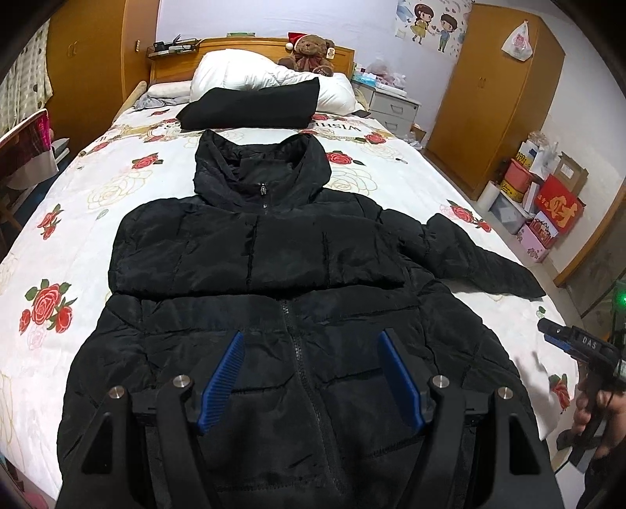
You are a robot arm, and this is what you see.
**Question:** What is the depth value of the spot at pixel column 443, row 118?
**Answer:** ~168.2 centimetres

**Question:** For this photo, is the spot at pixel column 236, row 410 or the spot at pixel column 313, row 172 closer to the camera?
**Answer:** the spot at pixel column 236, row 410

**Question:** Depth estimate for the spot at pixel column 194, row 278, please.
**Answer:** ~25.2 centimetres

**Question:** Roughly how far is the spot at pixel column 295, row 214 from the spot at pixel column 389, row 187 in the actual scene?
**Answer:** ~35.2 centimetres

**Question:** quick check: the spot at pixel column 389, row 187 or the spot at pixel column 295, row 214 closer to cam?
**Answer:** the spot at pixel column 295, row 214

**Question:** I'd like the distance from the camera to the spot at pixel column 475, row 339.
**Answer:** ~23.1 centimetres

